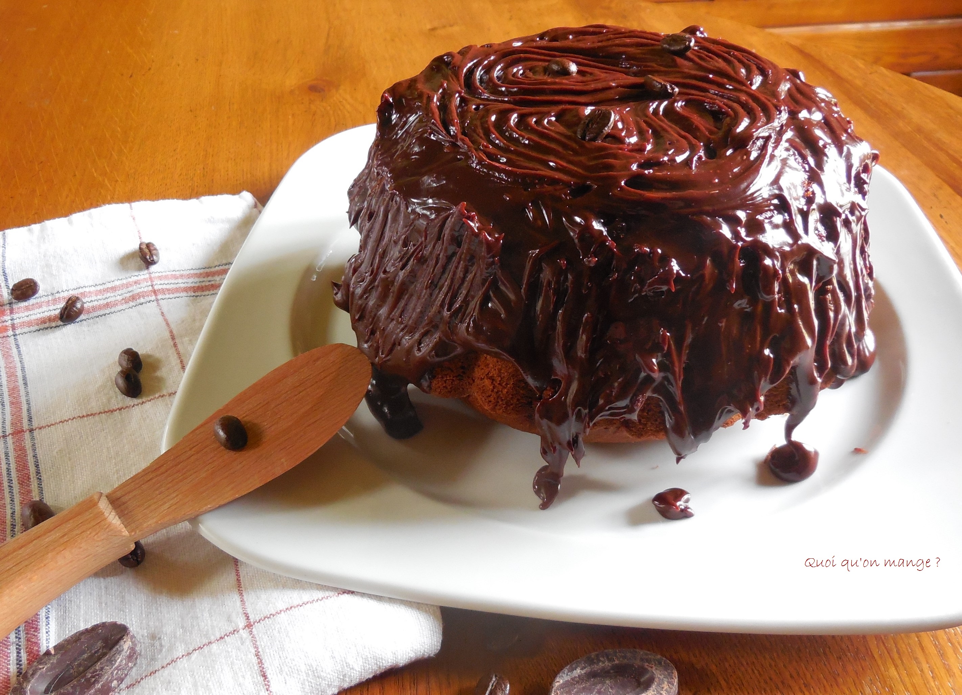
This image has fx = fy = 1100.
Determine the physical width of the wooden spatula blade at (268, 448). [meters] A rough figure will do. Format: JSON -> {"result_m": 0.03}
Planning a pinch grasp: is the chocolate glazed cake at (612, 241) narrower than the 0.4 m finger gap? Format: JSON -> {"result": true}
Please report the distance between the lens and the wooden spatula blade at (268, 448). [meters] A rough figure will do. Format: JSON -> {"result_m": 0.37}
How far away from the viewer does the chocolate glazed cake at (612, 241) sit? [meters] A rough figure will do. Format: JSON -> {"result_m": 0.33}
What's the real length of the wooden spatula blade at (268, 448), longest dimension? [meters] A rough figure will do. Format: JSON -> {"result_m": 0.10}
